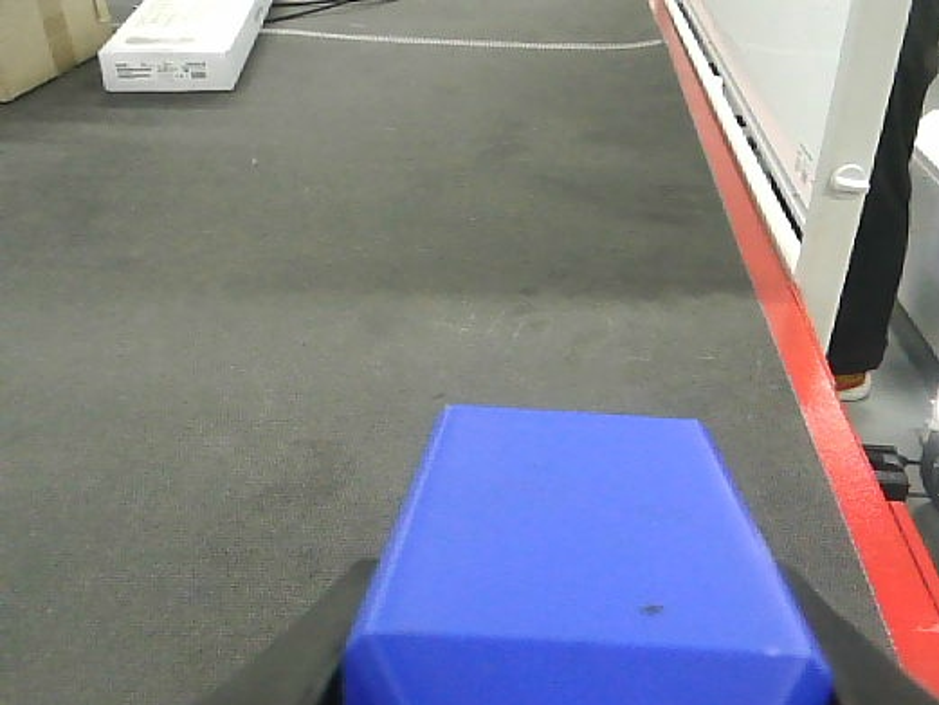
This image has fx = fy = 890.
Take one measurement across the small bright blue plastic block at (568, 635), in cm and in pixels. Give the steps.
Physical span ≈ 4.6 cm
Endpoints: (350, 635), (811, 635)
Span in pixels = 811 - 350 = 461 px
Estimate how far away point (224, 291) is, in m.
0.663
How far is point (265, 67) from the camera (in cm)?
112.5
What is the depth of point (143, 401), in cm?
55.0
